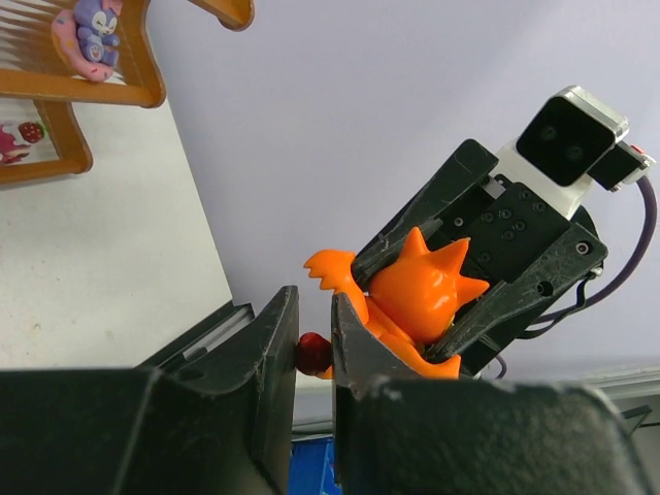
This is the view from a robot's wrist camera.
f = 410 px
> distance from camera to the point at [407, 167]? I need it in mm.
783 mm
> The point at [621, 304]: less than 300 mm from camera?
no
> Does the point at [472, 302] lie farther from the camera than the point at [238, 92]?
no
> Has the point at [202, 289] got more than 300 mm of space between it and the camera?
yes
